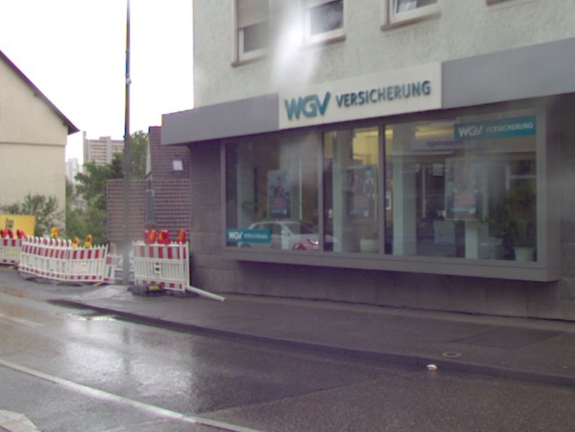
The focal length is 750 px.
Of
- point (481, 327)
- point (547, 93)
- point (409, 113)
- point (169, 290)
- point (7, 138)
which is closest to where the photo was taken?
point (547, 93)

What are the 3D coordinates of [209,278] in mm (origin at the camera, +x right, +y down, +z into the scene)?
(-1674, 1293, 15715)

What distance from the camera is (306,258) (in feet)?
43.3

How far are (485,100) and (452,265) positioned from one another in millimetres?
2339

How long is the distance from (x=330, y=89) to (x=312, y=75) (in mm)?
1333

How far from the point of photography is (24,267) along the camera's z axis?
77.7ft

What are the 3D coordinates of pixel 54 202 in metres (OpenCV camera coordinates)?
(-12.65, -0.71, 39.30)

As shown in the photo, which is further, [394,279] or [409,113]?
[394,279]

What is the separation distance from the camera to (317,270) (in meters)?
13.5

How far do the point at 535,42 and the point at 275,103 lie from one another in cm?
454

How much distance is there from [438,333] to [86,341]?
40.8 feet

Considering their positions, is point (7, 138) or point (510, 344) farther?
point (7, 138)

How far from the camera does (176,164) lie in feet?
177

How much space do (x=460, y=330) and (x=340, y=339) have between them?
1.74 m

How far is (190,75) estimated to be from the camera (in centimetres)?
1586

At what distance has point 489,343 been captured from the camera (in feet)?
36.2

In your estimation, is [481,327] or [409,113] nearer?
[481,327]

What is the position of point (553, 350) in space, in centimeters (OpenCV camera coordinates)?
(357, 177, 1061)

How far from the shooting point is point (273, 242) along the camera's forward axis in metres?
14.0

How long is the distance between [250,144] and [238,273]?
2535 mm

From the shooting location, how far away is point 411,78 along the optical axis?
11243 mm

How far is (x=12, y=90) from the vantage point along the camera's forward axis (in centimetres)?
4228

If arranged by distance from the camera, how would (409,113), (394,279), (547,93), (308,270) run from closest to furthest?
(547,93) → (409,113) → (394,279) → (308,270)
